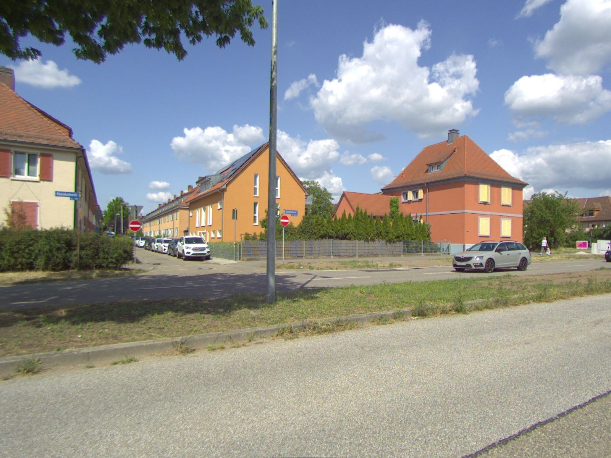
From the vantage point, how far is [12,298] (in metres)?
8.77

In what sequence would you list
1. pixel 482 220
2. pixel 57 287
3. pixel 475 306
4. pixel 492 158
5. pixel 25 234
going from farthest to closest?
pixel 492 158, pixel 482 220, pixel 25 234, pixel 57 287, pixel 475 306

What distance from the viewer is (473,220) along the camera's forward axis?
3166cm

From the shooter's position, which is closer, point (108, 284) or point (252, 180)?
point (108, 284)

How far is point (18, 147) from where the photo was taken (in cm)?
2077

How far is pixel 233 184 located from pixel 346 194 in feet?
37.8

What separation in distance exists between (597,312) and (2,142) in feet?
86.2

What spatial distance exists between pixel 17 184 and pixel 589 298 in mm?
25631

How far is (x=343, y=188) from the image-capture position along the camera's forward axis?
118 feet

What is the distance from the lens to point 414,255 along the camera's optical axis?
27.3 meters

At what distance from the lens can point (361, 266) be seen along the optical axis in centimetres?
1895

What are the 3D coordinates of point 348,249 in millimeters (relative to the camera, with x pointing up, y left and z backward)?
(-1432, -3145, -27258)

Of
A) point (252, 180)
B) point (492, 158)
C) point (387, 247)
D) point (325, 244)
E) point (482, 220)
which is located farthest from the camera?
point (252, 180)

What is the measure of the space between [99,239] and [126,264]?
221cm

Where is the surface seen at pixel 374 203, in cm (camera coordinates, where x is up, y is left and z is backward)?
(233, -665, -3602)

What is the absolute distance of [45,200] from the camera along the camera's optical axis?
839 inches

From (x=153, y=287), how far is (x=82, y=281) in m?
3.57

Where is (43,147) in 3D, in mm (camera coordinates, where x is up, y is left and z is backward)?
(4365, 14649, -21252)

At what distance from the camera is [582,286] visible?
9.86 meters

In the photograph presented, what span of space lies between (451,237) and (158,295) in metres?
27.8

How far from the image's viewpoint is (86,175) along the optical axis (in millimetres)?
31871

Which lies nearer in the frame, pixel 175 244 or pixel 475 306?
pixel 475 306

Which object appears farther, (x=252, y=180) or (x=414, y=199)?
(x=252, y=180)
